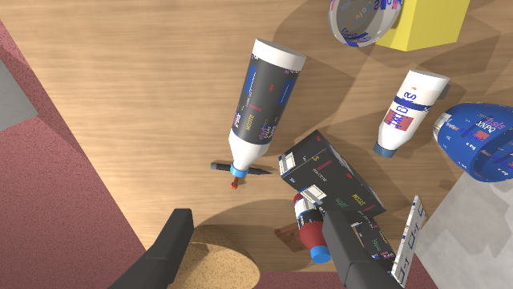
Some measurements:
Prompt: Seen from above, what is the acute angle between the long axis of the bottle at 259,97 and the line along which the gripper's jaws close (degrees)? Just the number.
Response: 73

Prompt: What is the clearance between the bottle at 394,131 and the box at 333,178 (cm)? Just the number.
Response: 4.5

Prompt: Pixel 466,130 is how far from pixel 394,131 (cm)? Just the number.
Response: 8.1

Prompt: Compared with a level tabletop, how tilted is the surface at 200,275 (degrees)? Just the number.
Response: 49

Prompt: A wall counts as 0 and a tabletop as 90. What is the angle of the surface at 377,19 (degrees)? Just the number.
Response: 13

